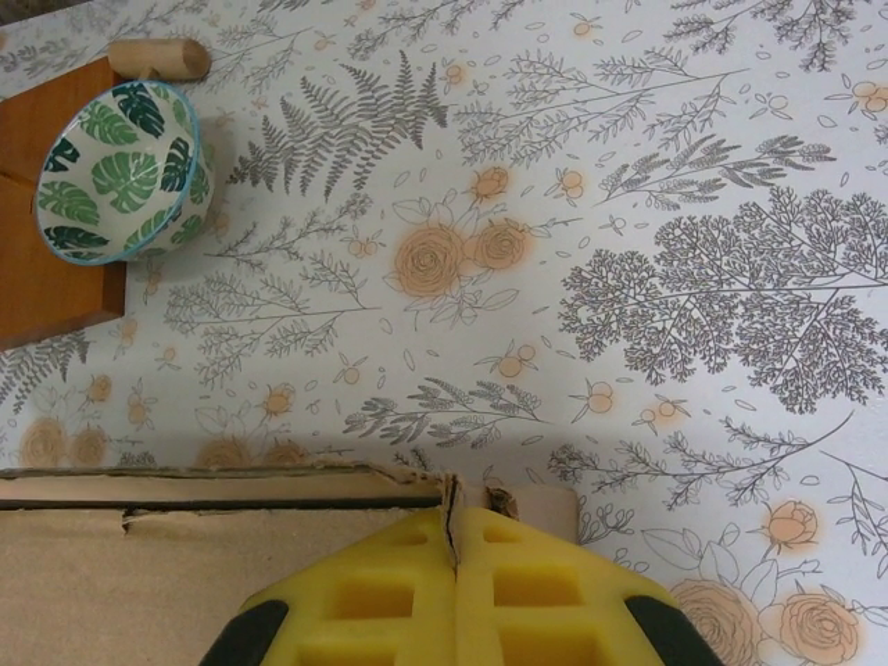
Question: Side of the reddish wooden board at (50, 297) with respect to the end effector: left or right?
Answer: left

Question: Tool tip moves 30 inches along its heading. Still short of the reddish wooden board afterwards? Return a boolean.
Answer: false

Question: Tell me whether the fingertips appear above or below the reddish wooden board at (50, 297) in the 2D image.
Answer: below

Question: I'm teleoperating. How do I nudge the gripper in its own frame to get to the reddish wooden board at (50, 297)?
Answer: 10.7 inches left, 2.4 inches down, 10.8 inches forward

